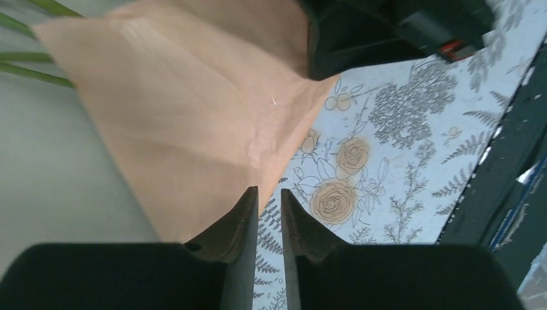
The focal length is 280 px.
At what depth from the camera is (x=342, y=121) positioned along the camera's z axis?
20.9 cm

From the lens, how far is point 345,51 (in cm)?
15.5

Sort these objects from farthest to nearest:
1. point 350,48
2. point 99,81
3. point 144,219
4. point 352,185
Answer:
point 352,185 → point 144,219 → point 99,81 → point 350,48

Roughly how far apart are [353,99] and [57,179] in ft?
0.692

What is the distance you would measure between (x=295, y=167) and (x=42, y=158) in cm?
16.8

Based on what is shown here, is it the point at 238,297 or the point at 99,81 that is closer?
the point at 238,297

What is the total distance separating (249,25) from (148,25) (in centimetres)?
6.1

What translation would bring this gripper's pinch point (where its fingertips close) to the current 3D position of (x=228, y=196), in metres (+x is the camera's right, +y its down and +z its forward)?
(-0.031, 0.009, 0.053)

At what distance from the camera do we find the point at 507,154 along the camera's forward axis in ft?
0.800

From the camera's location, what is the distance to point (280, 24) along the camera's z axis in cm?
18.0

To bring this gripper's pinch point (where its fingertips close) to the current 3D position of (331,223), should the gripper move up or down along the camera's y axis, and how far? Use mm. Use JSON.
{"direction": "down", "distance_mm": 35}

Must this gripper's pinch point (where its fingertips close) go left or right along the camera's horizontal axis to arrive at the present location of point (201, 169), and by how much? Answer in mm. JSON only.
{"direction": "left", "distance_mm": 49}

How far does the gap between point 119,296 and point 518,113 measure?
31.1 cm

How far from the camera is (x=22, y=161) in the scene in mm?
173

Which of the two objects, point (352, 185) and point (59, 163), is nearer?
point (59, 163)

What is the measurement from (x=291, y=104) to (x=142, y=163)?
0.110 m

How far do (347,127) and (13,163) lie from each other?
0.737 ft

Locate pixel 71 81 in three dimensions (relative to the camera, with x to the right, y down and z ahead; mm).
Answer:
(-124, -47, 167)

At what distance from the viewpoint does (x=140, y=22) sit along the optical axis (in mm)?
165

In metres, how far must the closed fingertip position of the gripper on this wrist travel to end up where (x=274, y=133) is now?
0.059

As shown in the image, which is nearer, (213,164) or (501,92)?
(213,164)

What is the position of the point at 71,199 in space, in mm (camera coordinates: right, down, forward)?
(-137, 28, 185)

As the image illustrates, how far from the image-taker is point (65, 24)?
0.523ft

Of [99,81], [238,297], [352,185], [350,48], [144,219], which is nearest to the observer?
[238,297]

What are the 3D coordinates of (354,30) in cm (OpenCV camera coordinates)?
(3.9, -6.3, 13.6)

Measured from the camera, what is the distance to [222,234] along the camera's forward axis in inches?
3.31

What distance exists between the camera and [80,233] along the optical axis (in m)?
0.192
